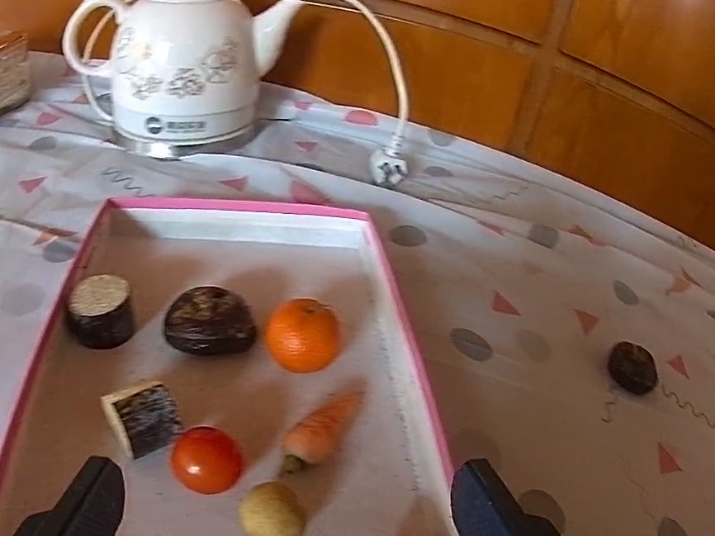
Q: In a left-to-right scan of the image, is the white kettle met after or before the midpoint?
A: before
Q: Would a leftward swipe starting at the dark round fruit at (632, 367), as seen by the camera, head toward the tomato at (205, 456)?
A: yes
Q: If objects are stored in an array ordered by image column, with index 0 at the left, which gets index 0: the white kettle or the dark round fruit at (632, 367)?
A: the white kettle
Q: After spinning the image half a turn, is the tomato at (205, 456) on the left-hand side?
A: no
